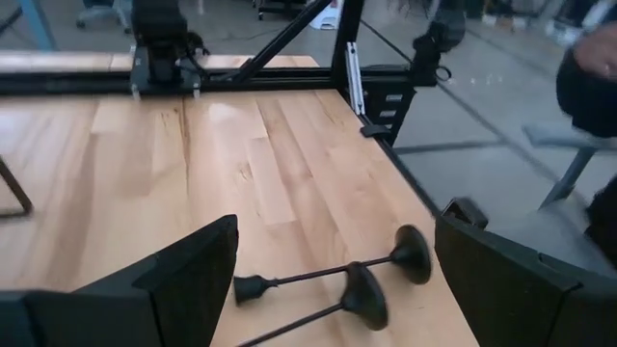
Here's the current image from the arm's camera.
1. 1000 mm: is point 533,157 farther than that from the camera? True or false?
True.
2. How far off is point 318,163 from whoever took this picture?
515 mm.
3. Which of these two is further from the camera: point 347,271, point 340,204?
Point 340,204.
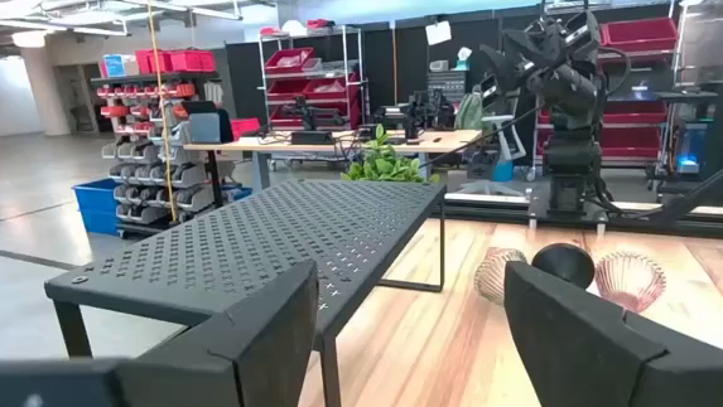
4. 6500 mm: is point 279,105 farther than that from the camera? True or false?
False.
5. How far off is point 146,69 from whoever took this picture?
2781 mm.
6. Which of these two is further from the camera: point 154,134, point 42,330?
Point 154,134.
